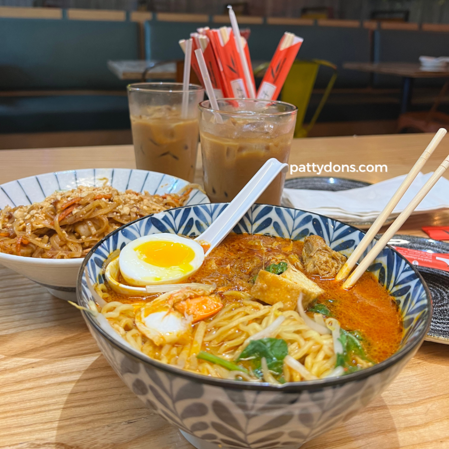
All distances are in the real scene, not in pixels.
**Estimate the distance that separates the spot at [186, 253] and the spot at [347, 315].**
106 mm

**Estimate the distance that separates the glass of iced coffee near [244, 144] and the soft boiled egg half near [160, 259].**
147 mm

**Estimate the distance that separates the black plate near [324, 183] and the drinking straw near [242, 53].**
144 mm

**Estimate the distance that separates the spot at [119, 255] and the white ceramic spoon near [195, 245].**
51 mm

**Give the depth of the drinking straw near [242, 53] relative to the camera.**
545 mm

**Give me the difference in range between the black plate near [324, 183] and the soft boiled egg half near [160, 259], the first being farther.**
214 mm

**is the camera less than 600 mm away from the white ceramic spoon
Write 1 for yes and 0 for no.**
1

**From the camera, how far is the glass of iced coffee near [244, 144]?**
483 mm

